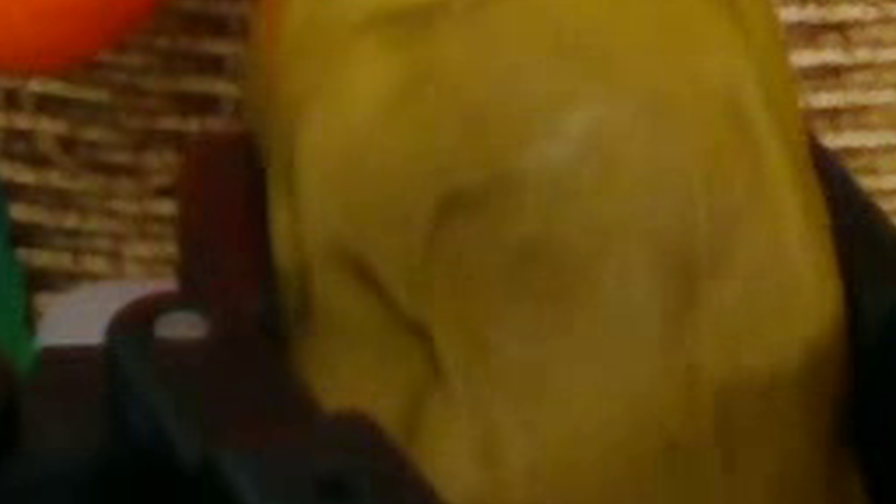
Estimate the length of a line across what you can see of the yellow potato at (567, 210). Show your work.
Actual span ≈ 4.1 cm
Edge pixels: (274, 259), (809, 170)
Span in pixels = √((809 − 274)² + (259 − 170)²) = 542 px
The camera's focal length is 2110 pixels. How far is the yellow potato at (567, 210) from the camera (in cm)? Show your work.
Depth = focal length × actual span ÷ span in pixels = 2110 × 4.1 ÷ 542 = 16.0 cm
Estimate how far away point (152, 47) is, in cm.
27.0
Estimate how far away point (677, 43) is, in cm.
16.2
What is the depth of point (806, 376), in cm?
15.3
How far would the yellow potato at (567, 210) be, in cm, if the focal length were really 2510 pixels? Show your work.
Depth = focal length × actual span ÷ span in pixels = 2510 × 4.1 ÷ 542 = 19.0 cm
